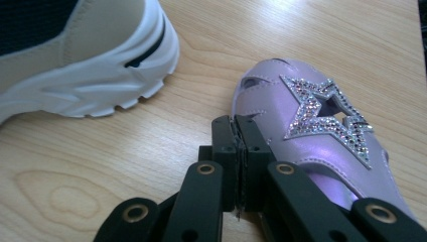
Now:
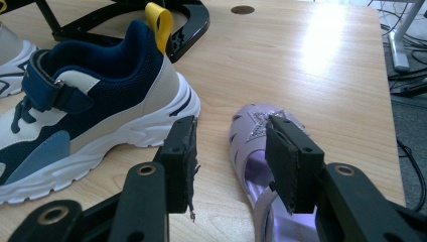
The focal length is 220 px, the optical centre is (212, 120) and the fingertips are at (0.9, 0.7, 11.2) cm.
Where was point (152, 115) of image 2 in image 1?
[88, 65]
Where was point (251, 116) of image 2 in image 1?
[288, 86]
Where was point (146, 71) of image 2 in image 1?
out of view
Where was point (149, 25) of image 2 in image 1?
out of view
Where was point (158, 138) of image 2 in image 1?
[105, 105]
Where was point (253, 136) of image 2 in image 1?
[299, 132]
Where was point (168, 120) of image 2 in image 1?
[123, 75]
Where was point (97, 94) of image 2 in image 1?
out of view
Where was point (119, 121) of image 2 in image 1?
[10, 74]
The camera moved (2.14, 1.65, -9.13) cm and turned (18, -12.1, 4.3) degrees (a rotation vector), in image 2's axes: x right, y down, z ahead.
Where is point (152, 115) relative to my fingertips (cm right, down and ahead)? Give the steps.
Match in image 1: (88, 65)
Lens distortion: small
Without the rotation = (88, 65) rotated by (-18, 12.1, -4.3) degrees = (145, 144)
Disparity in y = 144 - 115 = 29 px
Pixels from centre = 144 - 120 = 24 px
Depth = (focal length * move down - pixels from centre * move ahead) / disparity = (220 * 1.65 - 24 * (-9.13)) / 29 = (363 - (-219.12)) / 29 = 582.12 / 29 = 20.1 cm
Right of the camera = (x - centre x) * depth / focal length = (152 - 212) * 20.1 / 220 = -5.5 cm
Down from the camera = (y - centre y) * depth / focal length = (115 - 120) * 20.1 / 220 = -0.5 cm
Offset = (right, down, depth) - fingertips = (-5.5, -0.5, 20.1) - (0.9, 0.7, 11.2) = (-6.4, -1.2, 8.9) cm
Between the fingers? no
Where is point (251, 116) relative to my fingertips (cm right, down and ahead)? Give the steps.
Match in image 1: (288, 86)
Lens distortion: small
Without the rotation = (288, 86) rotated by (-18, 12.1, -4.3) degrees = (344, 148)
Disparity in x = 344 - 251 = 93 px
Pixels from centre = 344 - 212 = 132 px
Depth = (focal length * move right - pixels from centre * move ahead) / disparity = (220 * 2.14 - 132 * (-9.13)) / 93 = (470.8 - (-1205.16)) / 93 = 1675.96 / 93 = 18.0 cm
Right of the camera = (x - centre x) * depth / focal length = (251 - 212) * 18.0 / 220 = 3.2 cm
Down from the camera = (y - centre y) * depth / focal length = (116 - 120) * 18.0 / 220 = -0.3 cm
Offset = (right, down, depth) - fingertips = (3.2, -0.3, 18.0) - (0.9, 0.7, 11.2) = (2.3, -1.0, 6.8) cm
Between the fingers? no
